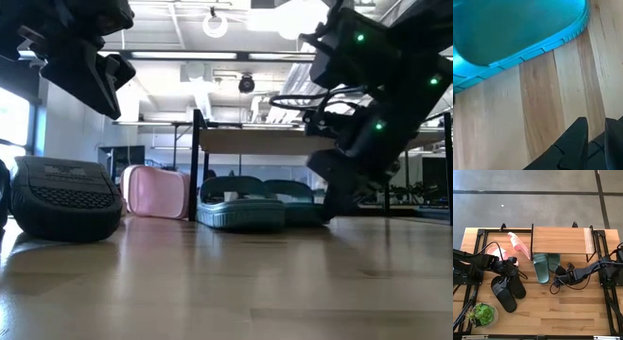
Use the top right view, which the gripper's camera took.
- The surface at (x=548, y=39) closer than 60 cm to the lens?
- yes
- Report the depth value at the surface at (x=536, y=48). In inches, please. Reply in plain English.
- The surface at (x=536, y=48) is at a depth of 9.5 in.
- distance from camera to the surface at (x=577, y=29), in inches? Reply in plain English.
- The surface at (x=577, y=29) lies at roughly 9.4 in from the camera.
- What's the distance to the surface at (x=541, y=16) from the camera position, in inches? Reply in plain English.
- The estimated depth of the surface at (x=541, y=16) from the camera is 10.0 in.
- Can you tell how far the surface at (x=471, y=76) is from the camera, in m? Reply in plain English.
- The surface at (x=471, y=76) lies at roughly 0.242 m from the camera.
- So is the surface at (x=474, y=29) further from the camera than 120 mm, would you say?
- yes
